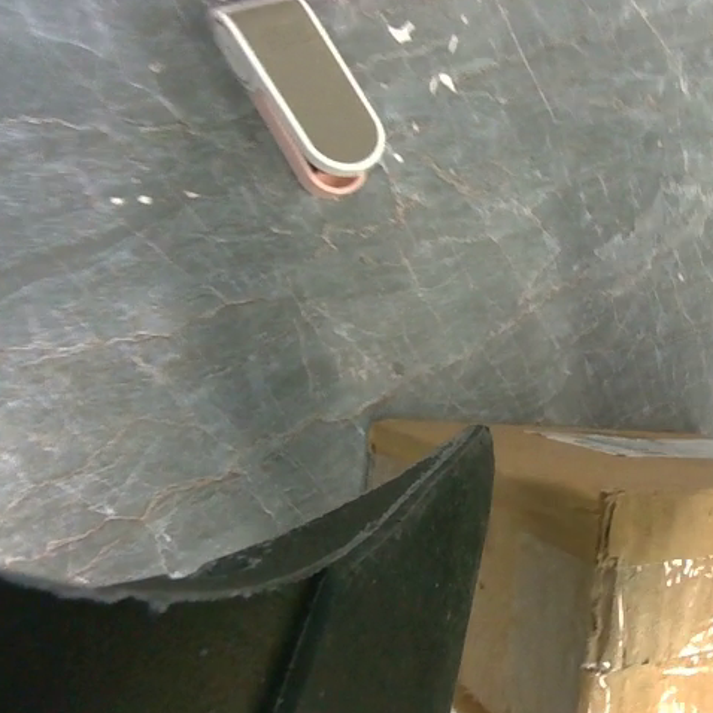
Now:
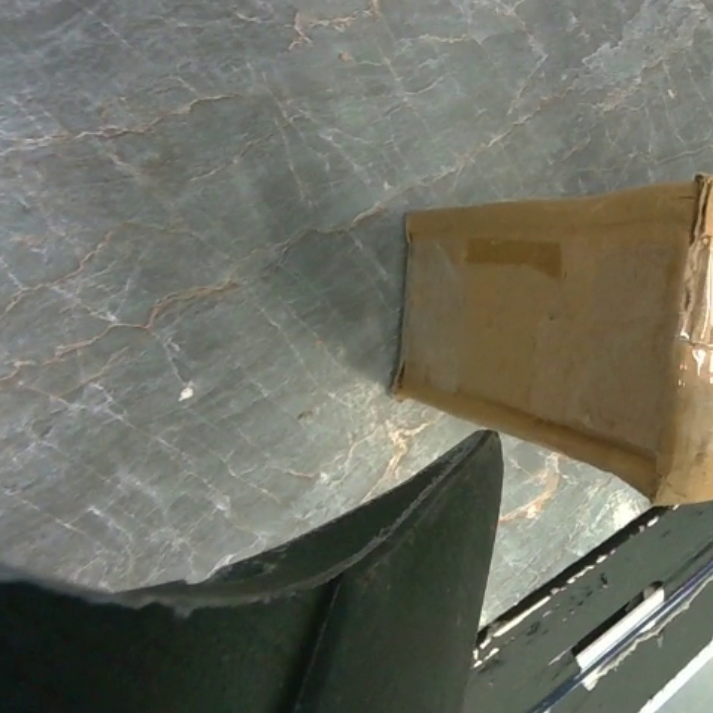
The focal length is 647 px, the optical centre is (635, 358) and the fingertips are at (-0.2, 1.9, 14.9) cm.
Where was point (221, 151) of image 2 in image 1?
[239, 350]
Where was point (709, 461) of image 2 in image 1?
out of view
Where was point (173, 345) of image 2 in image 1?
[165, 536]
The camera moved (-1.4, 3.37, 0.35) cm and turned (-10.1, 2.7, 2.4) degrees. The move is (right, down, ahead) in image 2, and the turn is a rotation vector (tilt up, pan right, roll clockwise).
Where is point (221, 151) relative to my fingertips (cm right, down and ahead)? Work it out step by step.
Match in image 1: (239, 350)
Lens distortion: small
Without the rotation = (239, 350) rotated by (10.1, -2.7, -2.4) degrees = (187, 251)
Shift in y = 251 - 151 = 100 px
Pixels from centre = 251 - 358 = -107 px
Depth = (focal length * move down - pixels from centre * move ahead) / shift = (647 * 3.37 - (-107) * 0.35) / 100 = (2180.39 - (-37.45)) / 100 = 2217.84 / 100 = 22.2 cm
Right of the camera ~ -14.4 cm
Down from the camera ~ -7.2 cm
From the fingertips = (right, down, depth) - fingertips = (-14.4, -7.2, 22.2) - (-0.2, 1.9, 14.9) = (-14.2, -9.1, 7.3) cm
Would the fingertips close on that exact spot? no
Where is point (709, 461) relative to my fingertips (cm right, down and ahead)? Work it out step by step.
Match in image 1: out of view, so can't triangulate
Depth by eye ~ 15.7 cm
Right of the camera = (x - centre x) * depth / focal length = (709 - 635) * 15.7 / 647 = 1.8 cm
Down from the camera = (y - centre y) * depth / focal length = (461 - 358) * 15.7 / 647 = 2.5 cm
From the fingertips = (right, down, depth) - fingertips = (1.8, 2.5, 15.7) - (-0.2, 1.9, 14.9) = (2.0, 0.6, 0.8) cm
Would the fingertips close on that exact spot? maybe
